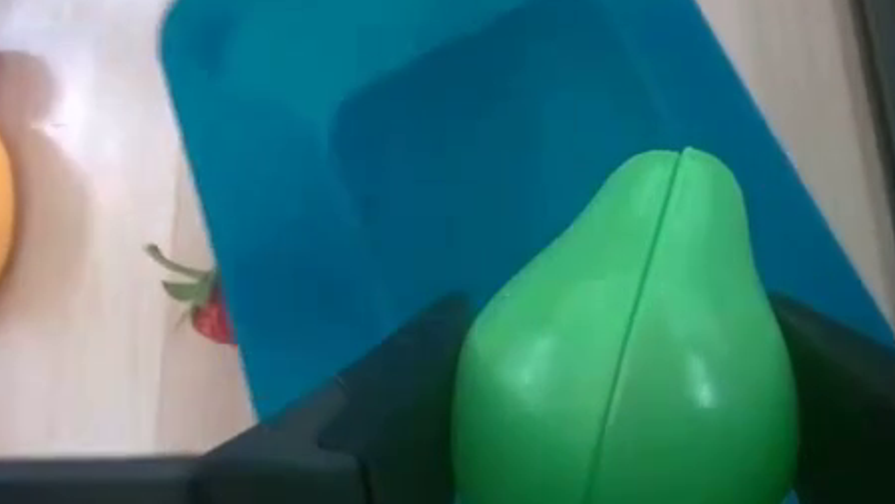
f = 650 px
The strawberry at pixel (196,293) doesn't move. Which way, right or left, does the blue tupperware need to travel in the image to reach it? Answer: left
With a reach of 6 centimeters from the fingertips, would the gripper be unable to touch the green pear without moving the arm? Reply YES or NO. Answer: NO
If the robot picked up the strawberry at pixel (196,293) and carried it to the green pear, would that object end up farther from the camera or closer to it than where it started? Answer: closer
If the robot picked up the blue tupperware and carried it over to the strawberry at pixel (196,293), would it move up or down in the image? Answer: down
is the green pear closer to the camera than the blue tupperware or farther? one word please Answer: closer
